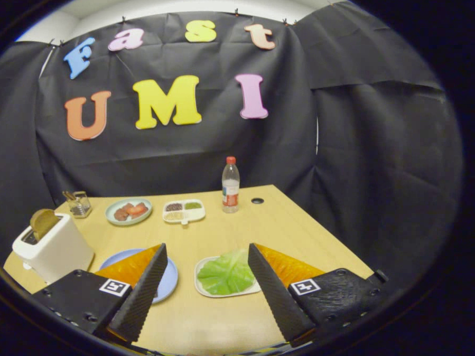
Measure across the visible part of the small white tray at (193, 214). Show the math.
Real size ~ 16.7 cm
Edge pixels: (161, 214), (205, 210)
Apparent size = sqrt((205 - 161)**2 + (214 - 210)**2) = 44 px
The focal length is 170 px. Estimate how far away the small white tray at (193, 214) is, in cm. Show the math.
Distance = focal length * real size / apparent size = 170 * 16.7 / 44 = 64.5 cm
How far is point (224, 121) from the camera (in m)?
0.883
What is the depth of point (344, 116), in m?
0.651
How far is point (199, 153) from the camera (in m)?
0.914
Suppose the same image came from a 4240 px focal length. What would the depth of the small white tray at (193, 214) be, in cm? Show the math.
Distance = focal length * real size / apparent size = 4240 * 16.7 / 44 = 1609.3 cm
